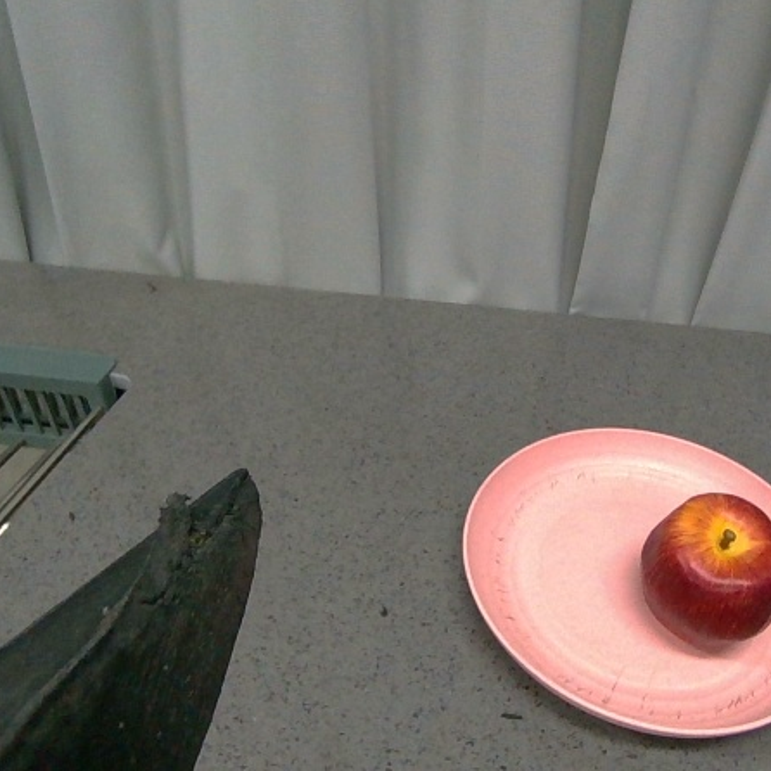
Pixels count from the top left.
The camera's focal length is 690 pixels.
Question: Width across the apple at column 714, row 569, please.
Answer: around 8.3 centimeters

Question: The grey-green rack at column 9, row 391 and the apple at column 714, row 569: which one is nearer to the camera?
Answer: the apple

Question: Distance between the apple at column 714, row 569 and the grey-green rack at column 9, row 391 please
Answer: around 60.9 centimeters

